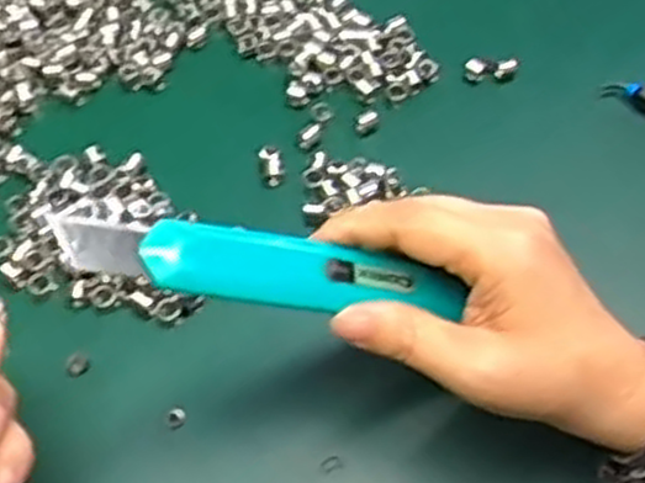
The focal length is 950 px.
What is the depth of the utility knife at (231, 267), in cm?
31.5
